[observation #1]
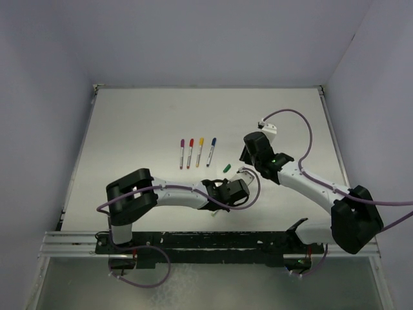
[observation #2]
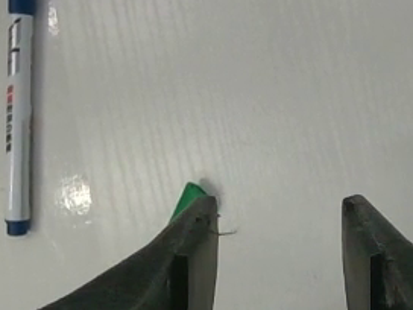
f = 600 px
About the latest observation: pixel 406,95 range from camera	8.7 inches
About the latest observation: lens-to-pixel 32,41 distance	11.0 inches
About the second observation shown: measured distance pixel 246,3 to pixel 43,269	6.0 inches
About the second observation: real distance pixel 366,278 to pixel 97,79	7.6 inches
